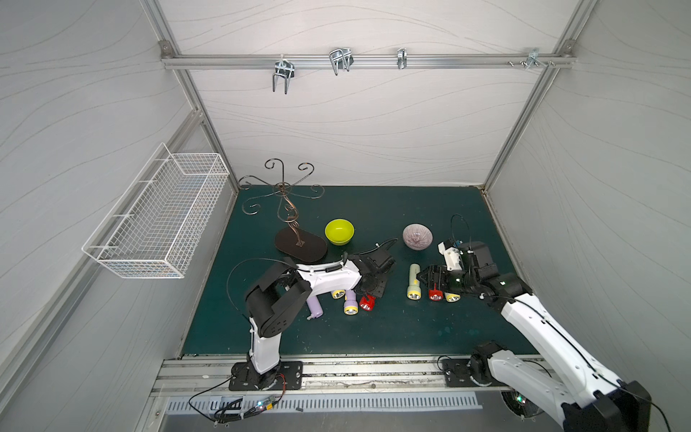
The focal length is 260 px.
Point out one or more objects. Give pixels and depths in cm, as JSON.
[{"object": "pink striped bowl", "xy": [418, 237], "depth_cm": 104.6}, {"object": "copper wire jewelry stand", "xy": [287, 241], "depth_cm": 101.9}, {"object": "lime green bowl", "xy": [339, 232], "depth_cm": 105.2}]
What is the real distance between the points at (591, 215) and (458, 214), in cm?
46.1
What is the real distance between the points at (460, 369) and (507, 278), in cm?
35.7
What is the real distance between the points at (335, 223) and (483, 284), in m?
0.604
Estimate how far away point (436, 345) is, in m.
0.816
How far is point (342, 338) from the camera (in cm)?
81.8
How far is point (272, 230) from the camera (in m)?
1.086
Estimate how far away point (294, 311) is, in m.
0.482
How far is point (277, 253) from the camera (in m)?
1.012
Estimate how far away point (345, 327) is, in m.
0.842
